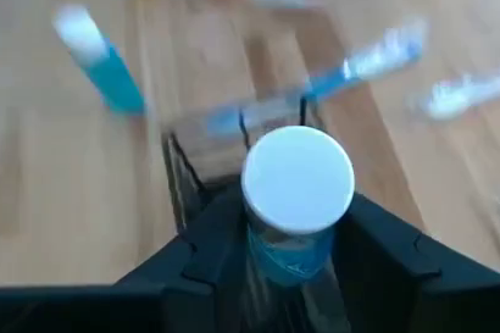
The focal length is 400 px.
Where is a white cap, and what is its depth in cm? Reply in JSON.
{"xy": [299, 172], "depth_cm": 7.8}
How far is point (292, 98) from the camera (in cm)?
30.7
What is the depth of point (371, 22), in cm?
33.6
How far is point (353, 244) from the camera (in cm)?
8.1
